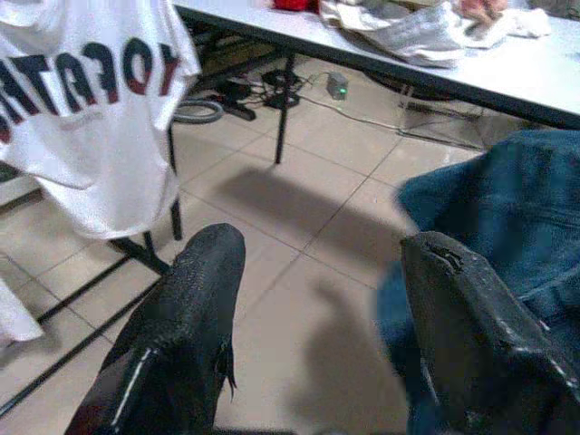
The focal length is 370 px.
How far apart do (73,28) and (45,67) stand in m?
0.083

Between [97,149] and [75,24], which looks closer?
[75,24]

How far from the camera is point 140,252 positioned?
101.8 centimetres

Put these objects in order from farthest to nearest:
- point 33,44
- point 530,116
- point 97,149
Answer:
point 97,149
point 33,44
point 530,116

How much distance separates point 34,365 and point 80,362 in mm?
93

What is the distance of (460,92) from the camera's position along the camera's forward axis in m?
0.468

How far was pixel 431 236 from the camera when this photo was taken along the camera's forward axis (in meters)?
0.087

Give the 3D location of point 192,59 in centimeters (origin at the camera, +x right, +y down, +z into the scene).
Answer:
(-17.4, -28.9, 65.9)

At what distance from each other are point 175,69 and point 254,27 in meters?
0.180

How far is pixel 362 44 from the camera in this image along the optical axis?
52.9cm

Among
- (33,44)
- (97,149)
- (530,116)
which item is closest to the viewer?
(530,116)

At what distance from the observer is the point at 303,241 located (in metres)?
1.151

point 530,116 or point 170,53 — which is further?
point 170,53

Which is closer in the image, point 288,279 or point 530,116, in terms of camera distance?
point 530,116

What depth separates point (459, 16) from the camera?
0.557m

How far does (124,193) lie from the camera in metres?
0.787

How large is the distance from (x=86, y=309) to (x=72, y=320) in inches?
1.47

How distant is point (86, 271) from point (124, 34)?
658mm

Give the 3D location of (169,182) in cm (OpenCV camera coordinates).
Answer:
(-27.1, -8.3, 83.4)

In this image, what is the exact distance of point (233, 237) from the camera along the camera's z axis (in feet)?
0.309

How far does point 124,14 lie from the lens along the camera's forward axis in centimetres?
58.7

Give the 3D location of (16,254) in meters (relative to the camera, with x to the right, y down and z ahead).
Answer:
(-0.763, 0.097, 1.027)

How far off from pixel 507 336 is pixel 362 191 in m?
1.316
